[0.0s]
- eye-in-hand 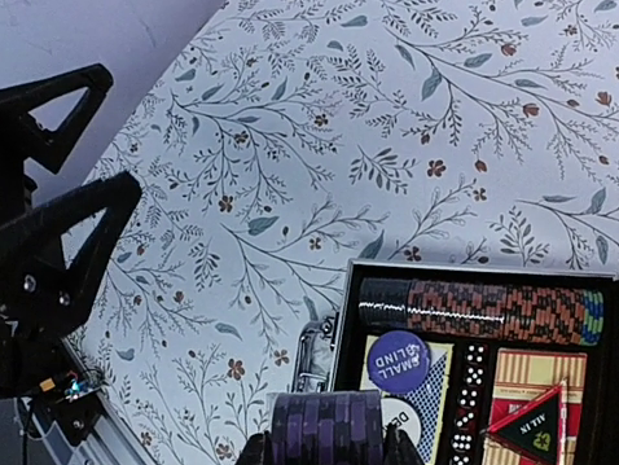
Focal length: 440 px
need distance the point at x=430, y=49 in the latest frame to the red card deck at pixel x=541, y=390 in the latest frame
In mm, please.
331
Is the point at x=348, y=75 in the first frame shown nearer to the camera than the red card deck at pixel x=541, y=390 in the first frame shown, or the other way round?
red card deck at pixel x=541, y=390 in the first frame shown
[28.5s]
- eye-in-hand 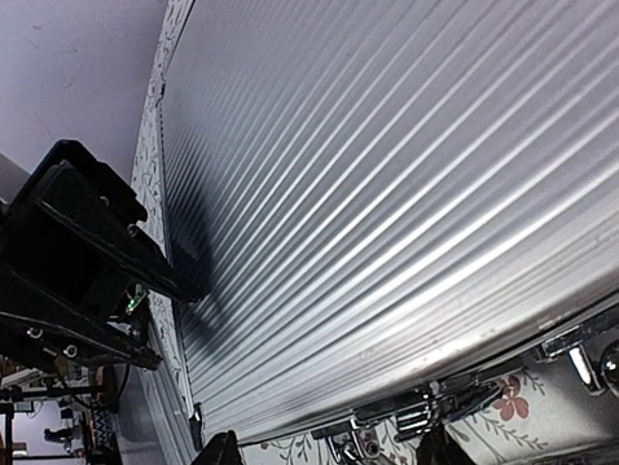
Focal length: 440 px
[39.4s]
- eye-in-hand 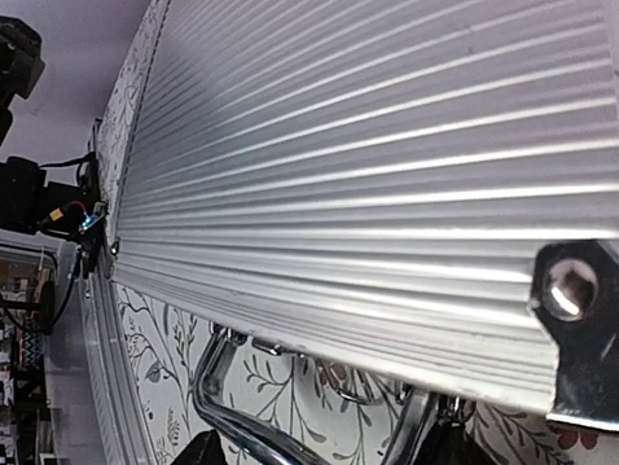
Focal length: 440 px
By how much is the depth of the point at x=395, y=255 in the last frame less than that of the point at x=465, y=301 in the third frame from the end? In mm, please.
222
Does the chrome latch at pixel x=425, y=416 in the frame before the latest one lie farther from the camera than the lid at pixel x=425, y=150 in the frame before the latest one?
yes
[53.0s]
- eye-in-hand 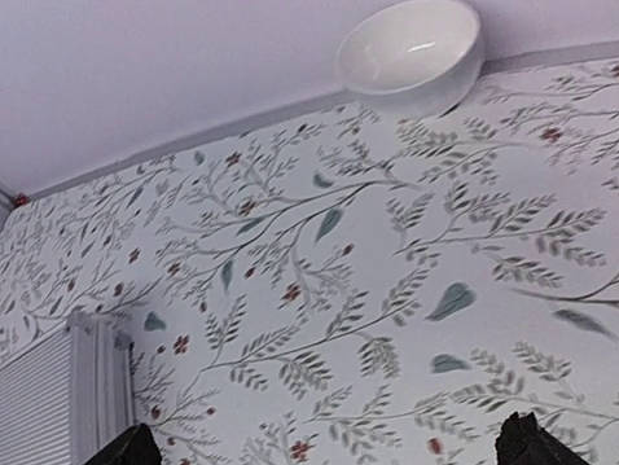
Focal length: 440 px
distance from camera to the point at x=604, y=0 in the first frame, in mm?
352
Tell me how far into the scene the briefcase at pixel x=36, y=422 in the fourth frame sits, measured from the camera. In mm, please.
291
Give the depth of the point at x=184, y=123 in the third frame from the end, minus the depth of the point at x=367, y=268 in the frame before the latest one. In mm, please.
116
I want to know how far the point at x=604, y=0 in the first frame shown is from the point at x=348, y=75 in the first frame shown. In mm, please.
297
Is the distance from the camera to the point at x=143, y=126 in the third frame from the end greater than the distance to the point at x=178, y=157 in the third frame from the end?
yes
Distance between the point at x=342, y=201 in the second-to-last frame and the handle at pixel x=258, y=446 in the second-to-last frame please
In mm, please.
67
